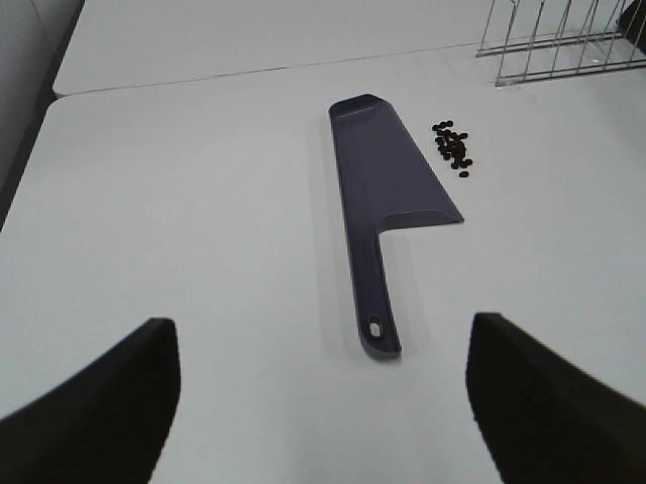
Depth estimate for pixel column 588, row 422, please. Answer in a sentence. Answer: Pixel column 588, row 422 is at a depth of 7.4 centimetres.
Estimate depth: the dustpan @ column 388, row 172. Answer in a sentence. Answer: The picture puts the dustpan @ column 388, row 172 at a depth of 50.2 centimetres.
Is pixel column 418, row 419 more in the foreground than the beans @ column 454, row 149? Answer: Yes.
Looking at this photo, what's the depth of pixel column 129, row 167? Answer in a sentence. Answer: The depth of pixel column 129, row 167 is 53.0 centimetres.
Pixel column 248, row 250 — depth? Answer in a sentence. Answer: The distance from the camera to pixel column 248, row 250 comes out to 45.0 centimetres.
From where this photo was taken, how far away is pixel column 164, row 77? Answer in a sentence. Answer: The distance from the camera to pixel column 164, row 77 is 63.7 centimetres.
